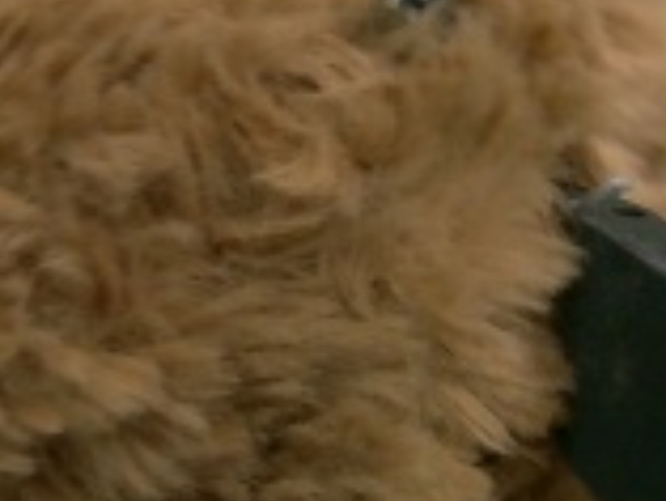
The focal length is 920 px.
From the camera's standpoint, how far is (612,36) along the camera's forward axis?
9.6cm

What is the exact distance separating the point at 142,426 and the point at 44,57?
0.112 ft

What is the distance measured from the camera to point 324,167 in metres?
0.083

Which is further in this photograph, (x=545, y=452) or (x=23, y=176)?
(x=545, y=452)

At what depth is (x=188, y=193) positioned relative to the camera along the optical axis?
0.265 ft

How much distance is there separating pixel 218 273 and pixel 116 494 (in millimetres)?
22

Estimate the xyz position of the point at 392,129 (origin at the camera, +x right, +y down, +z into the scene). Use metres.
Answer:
(0.005, -0.011, 0.086)

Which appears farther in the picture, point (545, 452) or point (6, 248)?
point (545, 452)

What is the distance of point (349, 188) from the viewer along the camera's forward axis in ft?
0.278

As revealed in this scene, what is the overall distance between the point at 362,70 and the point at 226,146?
0.046 ft

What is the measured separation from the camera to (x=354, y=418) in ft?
0.289

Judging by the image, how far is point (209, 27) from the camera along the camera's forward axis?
7.9 centimetres

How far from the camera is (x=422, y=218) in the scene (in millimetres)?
88

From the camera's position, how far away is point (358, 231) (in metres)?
0.086

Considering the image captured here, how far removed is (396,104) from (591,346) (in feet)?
0.096

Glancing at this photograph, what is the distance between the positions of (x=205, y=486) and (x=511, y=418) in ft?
0.096

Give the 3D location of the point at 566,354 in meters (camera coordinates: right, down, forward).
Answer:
(0.021, 0.010, 0.097)

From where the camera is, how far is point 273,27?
81 mm

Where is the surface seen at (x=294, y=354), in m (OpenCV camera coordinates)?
(-0.004, 0.009, 0.085)
